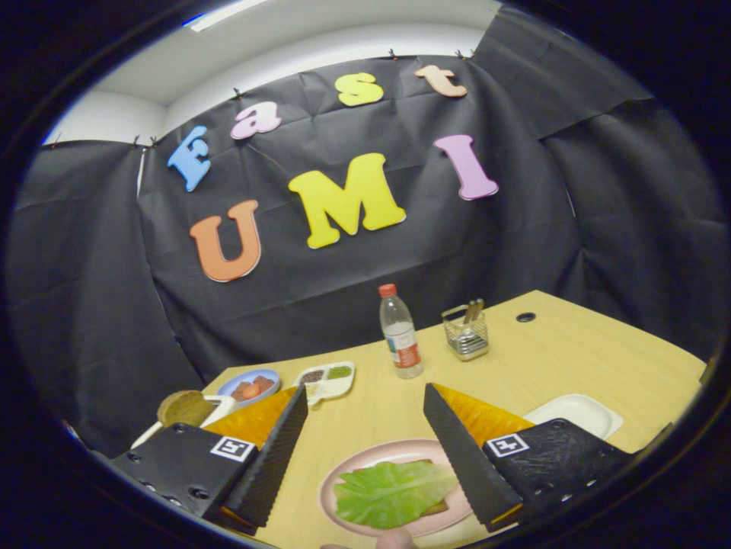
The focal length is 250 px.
closest to lens, the wooden table at (562, 359) or the spot at (506, 201) - the wooden table at (562, 359)
depth difference (the spot at (250, 306) farther than the white divided dish at (327, 380)) - 29.6 centimeters
the spot at (524, 371) observed depth - 34.5 centimeters
dist the spot at (319, 360) to the wooden table at (562, 359) - 64.4 centimeters
